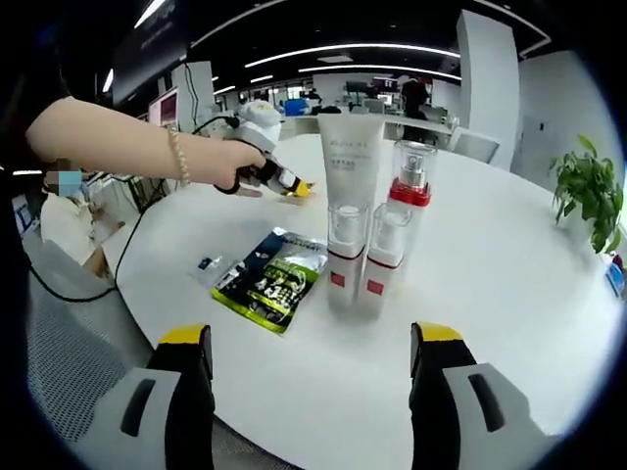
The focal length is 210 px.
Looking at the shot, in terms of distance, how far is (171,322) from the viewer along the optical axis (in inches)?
8.19

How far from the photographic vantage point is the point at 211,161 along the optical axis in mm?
239

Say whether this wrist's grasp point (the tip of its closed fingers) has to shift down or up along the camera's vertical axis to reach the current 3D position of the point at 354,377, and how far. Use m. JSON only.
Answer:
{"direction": "down", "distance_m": 0.076}

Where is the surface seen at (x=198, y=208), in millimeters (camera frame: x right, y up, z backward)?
(-278, 70, -460)

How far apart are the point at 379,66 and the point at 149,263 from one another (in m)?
6.463

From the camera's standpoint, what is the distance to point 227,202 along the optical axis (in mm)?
469

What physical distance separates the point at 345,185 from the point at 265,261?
0.523 ft

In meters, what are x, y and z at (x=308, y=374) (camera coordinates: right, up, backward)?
(-0.002, -0.130, -0.164)

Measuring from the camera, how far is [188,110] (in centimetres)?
309.8

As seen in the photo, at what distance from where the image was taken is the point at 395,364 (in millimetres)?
161

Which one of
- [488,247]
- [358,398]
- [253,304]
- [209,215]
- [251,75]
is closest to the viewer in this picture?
[358,398]

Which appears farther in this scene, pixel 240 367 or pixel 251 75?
pixel 251 75

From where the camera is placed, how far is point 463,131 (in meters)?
0.754

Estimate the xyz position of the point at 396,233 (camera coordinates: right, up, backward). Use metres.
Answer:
(0.064, 0.002, -0.146)

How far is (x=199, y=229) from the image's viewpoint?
1.248ft

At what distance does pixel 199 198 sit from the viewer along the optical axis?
0.511m

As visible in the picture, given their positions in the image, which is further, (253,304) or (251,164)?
(251,164)

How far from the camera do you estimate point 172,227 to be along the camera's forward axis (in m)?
0.397

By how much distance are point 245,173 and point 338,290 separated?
25.5cm

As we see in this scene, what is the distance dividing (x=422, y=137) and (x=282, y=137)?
2.116m

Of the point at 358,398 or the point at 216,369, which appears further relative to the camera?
the point at 216,369

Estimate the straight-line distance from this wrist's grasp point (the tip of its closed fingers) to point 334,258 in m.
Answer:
0.064

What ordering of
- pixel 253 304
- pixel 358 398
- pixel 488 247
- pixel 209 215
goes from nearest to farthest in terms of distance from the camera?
1. pixel 358 398
2. pixel 253 304
3. pixel 488 247
4. pixel 209 215

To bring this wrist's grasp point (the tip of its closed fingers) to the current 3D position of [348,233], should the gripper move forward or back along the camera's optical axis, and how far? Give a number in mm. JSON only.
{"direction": "forward", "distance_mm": 36}

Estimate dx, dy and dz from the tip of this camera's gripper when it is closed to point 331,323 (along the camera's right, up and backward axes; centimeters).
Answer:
(1.2, -3.9, -8.2)

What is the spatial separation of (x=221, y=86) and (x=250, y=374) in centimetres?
617.9

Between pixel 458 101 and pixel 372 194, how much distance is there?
21.337ft
